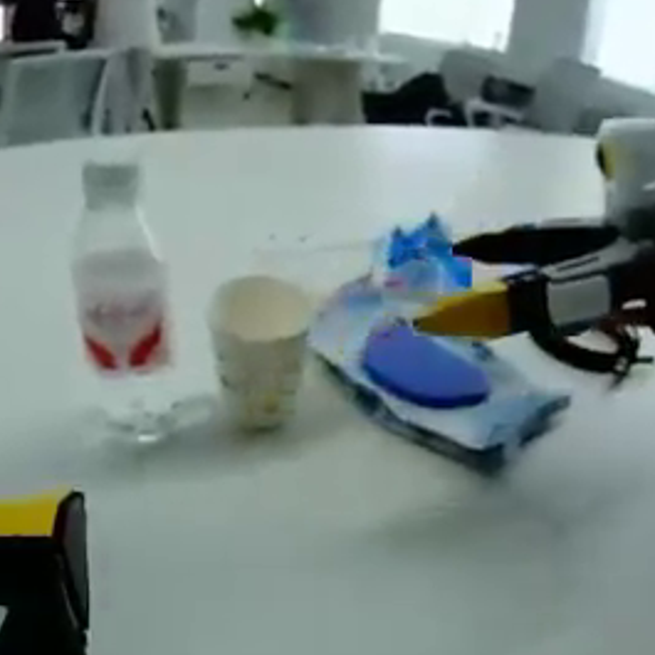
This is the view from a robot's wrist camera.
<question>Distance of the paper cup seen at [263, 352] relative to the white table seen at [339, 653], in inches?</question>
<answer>6.6</answer>
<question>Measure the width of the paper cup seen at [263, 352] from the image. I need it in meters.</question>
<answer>0.052</answer>
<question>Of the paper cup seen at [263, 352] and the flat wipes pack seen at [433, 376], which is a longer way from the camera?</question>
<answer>flat wipes pack</answer>
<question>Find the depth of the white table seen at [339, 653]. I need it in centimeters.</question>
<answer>20.0</answer>
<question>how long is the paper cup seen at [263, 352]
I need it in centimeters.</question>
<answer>10.0</answer>
